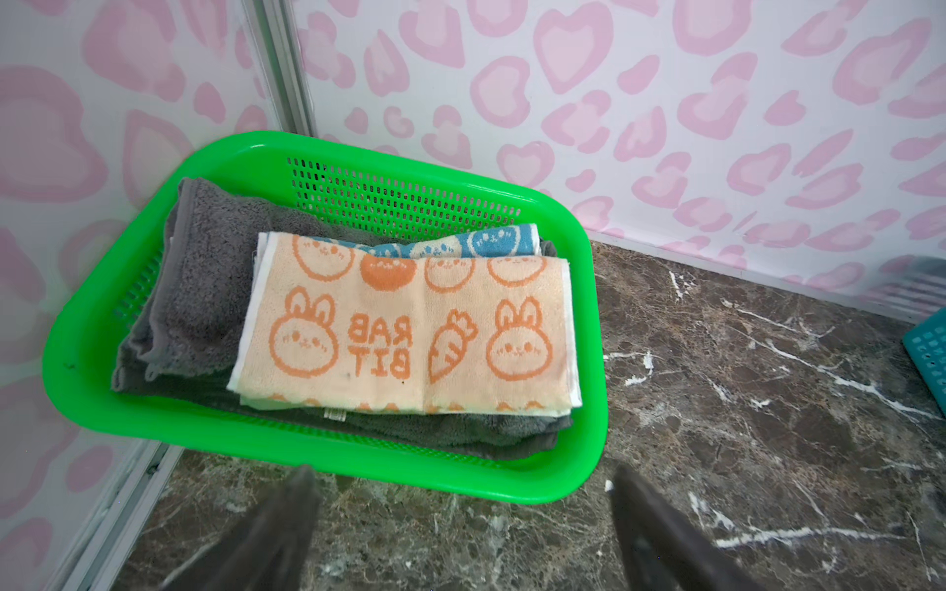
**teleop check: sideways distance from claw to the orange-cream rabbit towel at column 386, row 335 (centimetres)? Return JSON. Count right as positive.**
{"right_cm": -6.0}

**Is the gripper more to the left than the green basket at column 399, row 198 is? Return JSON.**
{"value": false}

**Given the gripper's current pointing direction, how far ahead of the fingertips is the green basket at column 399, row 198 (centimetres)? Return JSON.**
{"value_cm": 29.8}

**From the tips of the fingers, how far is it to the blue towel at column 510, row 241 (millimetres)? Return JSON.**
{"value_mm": 237}

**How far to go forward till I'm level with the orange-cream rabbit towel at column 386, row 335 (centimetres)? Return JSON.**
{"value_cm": 17.4}

